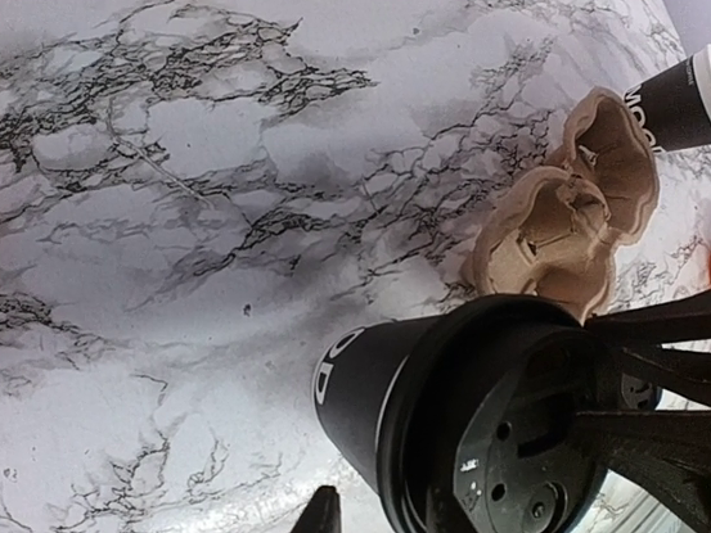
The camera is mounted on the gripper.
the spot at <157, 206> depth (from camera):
18.4 centimetres
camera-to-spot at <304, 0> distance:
22.2 centimetres
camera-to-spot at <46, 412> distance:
15.4 centimetres
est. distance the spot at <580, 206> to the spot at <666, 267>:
20.5 centimetres
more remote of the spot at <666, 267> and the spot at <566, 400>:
The spot at <666, 267>
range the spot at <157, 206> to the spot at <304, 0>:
14.6 centimetres
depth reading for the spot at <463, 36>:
26.7 centimetres
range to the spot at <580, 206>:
23.8 centimetres
